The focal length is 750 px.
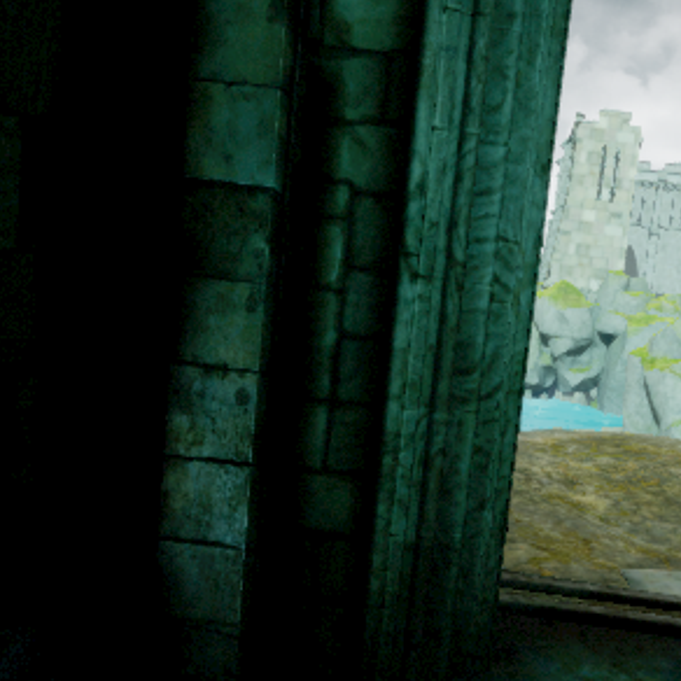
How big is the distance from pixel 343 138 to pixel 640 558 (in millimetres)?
6454

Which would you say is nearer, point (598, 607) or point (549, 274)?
point (598, 607)

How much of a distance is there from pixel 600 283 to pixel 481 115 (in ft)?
180

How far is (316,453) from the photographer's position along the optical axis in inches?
119

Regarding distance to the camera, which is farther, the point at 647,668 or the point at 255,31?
the point at 647,668

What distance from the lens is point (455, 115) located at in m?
2.85

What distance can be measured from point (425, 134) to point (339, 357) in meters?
0.91

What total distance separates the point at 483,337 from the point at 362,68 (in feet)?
3.66

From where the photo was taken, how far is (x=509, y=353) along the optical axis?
3.06m

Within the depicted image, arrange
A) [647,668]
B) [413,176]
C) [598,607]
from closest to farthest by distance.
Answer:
[413,176] → [647,668] → [598,607]

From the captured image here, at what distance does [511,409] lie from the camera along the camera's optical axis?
312cm

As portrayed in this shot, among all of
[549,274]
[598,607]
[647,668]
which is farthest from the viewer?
[549,274]

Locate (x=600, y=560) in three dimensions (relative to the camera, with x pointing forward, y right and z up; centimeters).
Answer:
(739, 274, -233)

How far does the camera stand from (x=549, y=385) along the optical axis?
5424 cm

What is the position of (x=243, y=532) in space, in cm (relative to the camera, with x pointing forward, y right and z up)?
(295, -36, -76)

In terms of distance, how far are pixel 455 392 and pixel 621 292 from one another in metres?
52.8

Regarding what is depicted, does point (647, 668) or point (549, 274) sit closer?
point (647, 668)

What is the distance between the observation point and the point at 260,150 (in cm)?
286

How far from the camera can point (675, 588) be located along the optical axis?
643cm

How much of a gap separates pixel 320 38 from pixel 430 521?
6.23ft

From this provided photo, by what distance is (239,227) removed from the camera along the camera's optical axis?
2896 mm

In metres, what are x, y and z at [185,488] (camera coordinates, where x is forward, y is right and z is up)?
(3.00, -0.58, -0.59)

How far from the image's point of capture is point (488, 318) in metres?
3.05
